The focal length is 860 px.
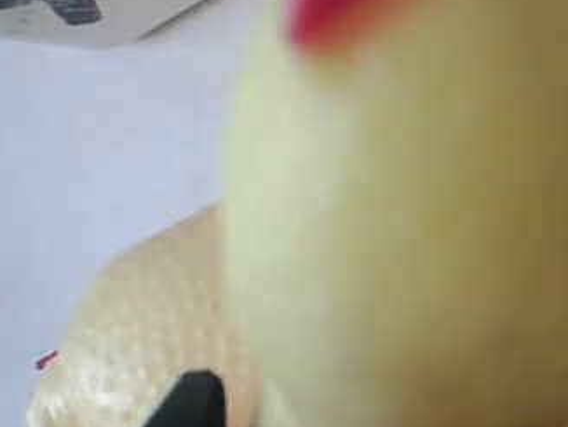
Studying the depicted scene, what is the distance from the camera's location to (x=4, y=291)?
0.39 meters

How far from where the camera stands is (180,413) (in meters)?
0.10

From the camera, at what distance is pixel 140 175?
0.32 metres

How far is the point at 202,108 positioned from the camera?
299 mm

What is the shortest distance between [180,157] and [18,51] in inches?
4.89

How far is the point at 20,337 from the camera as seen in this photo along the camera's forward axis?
37.9 centimetres

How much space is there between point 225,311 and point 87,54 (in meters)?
0.19

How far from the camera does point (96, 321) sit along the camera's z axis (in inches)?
8.34

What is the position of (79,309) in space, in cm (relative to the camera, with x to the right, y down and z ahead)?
(-5.3, 2.5, 22.5)

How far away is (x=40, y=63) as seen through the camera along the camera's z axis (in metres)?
0.37

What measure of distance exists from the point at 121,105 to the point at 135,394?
15.9 cm

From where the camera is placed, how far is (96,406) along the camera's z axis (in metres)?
0.21

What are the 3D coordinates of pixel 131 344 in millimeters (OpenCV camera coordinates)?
(-35, 30, 202)

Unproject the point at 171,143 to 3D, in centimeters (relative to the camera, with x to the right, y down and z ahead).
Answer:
(-4.0, -2.5, 31.0)

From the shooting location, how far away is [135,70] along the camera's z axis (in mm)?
327

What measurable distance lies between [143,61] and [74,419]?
15.3 cm
